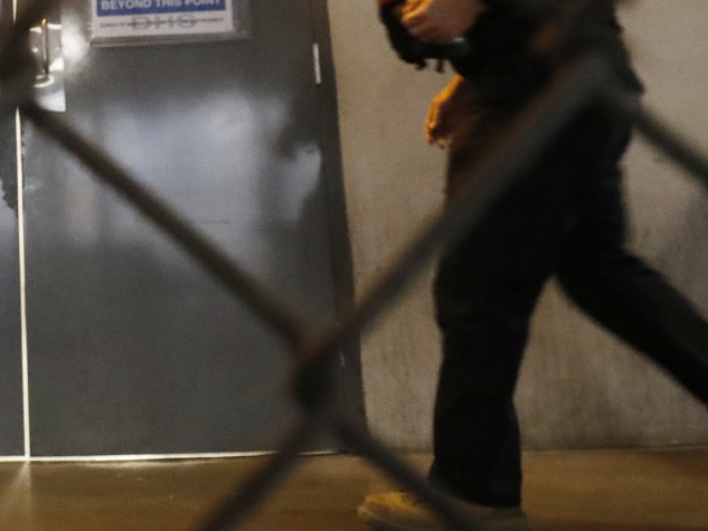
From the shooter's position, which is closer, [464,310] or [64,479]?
[464,310]

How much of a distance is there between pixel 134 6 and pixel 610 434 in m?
1.78

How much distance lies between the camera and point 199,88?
275 cm

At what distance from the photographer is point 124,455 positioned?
105 inches

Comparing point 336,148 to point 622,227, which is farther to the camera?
point 336,148

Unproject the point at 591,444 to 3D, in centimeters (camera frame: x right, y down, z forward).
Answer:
(63, 47, 280)

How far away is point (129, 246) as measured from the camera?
2.71 meters

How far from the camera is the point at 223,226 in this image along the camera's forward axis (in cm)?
273

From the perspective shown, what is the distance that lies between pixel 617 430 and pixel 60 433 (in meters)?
1.51

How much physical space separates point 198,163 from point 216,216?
6.2 inches

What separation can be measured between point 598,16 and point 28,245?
2494 mm

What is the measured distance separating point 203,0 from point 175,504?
142 centimetres

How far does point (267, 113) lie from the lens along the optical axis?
2.76 metres

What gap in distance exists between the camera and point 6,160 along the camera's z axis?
2707mm

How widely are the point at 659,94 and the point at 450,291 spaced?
1.43 metres

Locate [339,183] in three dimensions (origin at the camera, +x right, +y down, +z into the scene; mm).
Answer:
(-47, -235, 2780)

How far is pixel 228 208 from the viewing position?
2742mm

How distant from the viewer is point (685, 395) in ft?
9.27

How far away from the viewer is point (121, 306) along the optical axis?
2.70 m

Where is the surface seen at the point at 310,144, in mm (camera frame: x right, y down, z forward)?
(-129, -347, 2775)
